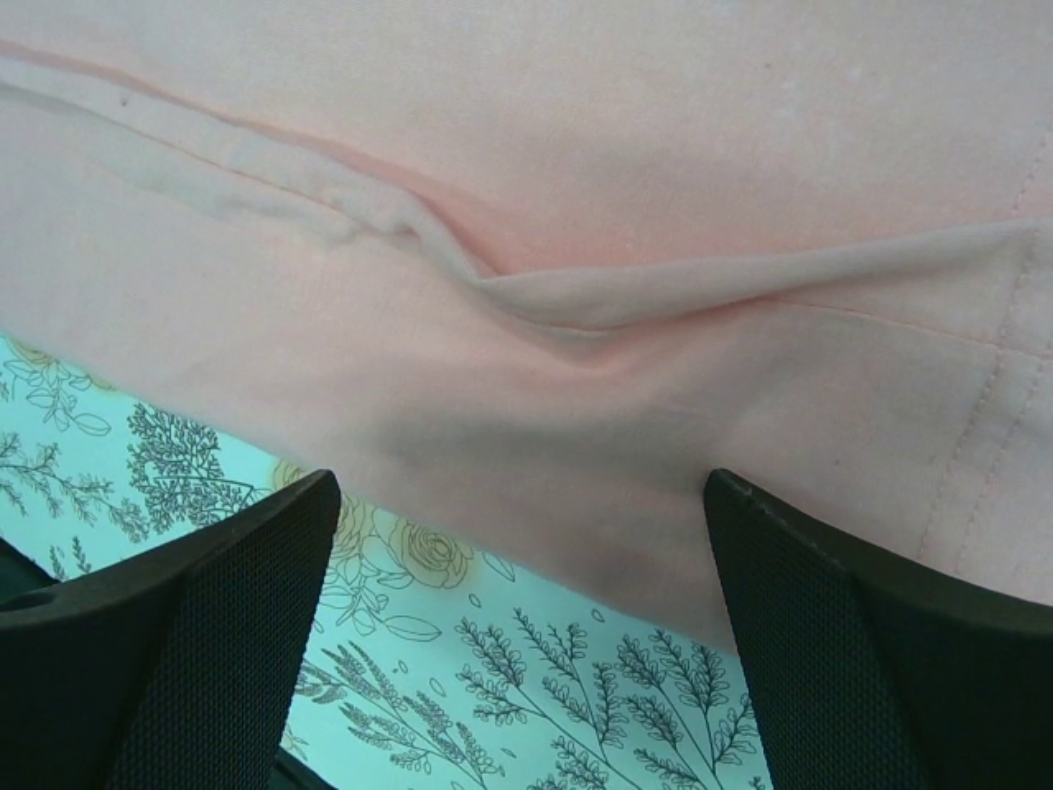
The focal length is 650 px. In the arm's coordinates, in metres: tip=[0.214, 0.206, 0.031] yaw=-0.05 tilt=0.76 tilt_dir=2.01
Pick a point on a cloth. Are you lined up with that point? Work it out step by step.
Cloth: at (532, 264)
Where the gripper would land if it went straight down: (552, 462)
Offset right in the picture ≈ -0.006 m
Offset up in the picture ≈ 0.050 m
Picture right, in the arm's axes = (cos(yaw), sin(yaw)) = (cos(-0.05), sin(-0.05)) = (0.999, -0.050)
Picture up, in the arm's axes = (-sin(yaw), cos(yaw)) = (0.050, 0.999)
Move = offset right × picture right + offset up × picture up = -0.006 × (0.999, -0.050) + 0.050 × (0.050, 0.999) = (-0.003, 0.050) m
Goal = tip + move = (0.214, 0.206) + (-0.003, 0.050) = (0.211, 0.256) m
Length of the move = √((-0.003)² + 0.050²) = 0.050 m
Lined up (within 0.02 m)? 0.050 ≥ 0.02, so no
